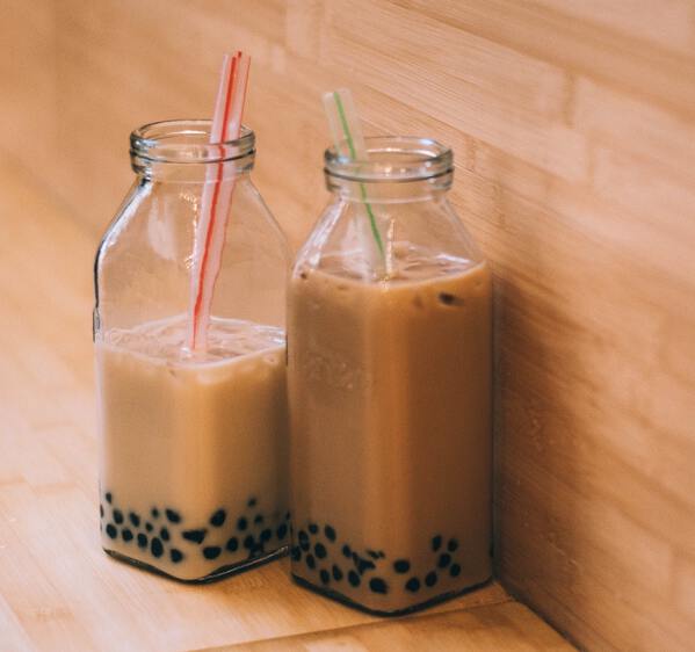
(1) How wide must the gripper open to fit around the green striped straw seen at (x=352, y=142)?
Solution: 1.1 centimeters
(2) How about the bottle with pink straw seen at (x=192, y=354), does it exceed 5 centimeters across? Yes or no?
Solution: Yes
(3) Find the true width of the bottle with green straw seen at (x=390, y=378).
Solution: 7.5 centimeters
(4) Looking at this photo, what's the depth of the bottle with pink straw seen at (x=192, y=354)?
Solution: 88.2 centimeters
